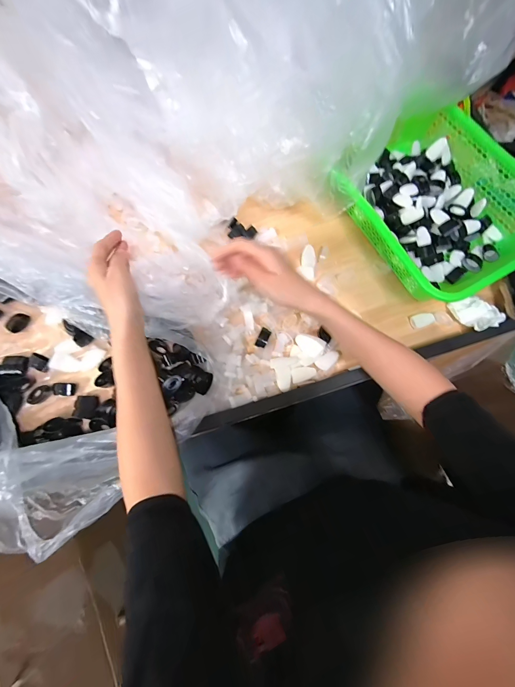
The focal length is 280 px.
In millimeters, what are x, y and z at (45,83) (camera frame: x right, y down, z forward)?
(-275, -337, 366)

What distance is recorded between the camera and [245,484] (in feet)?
1.574

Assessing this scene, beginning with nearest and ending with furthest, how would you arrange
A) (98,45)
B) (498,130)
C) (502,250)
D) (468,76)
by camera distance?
1. (98,45)
2. (468,76)
3. (502,250)
4. (498,130)

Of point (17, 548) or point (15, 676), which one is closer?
point (17, 548)

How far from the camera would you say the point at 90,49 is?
0.377 meters

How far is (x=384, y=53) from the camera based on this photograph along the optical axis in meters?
0.345

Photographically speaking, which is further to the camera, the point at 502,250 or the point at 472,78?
the point at 502,250

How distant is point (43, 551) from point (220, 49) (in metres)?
0.650

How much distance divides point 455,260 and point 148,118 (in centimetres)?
56.6

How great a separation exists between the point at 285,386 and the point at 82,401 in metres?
0.309

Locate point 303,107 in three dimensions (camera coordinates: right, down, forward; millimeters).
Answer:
(67, -348, 417)

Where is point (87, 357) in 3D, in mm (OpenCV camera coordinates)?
(-270, 23, 450)

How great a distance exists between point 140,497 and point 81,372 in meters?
0.225

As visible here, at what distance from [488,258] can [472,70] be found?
280 millimetres

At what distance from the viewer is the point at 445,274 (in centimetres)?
49.3

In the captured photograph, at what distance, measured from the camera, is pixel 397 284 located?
0.504 meters

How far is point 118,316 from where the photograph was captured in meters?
0.353

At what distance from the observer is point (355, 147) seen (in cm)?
39.3

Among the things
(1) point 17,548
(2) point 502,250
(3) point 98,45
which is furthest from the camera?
(2) point 502,250

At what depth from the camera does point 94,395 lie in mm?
436

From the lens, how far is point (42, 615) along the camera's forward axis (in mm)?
479

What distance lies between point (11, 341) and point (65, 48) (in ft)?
1.355
